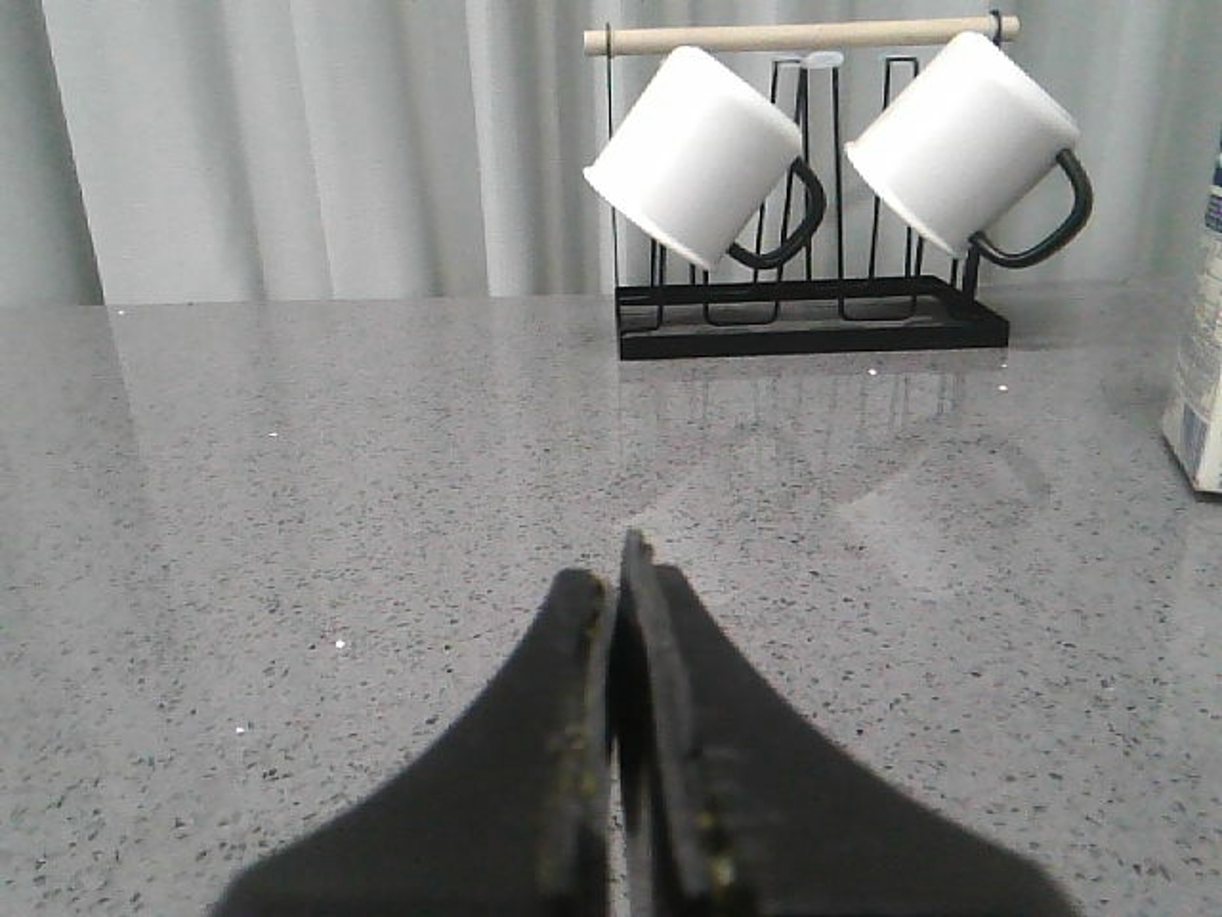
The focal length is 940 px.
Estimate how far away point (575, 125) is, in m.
0.68
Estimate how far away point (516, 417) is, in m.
0.47
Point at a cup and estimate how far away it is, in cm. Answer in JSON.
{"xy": [969, 138], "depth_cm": 48.6}
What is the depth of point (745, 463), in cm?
40.8
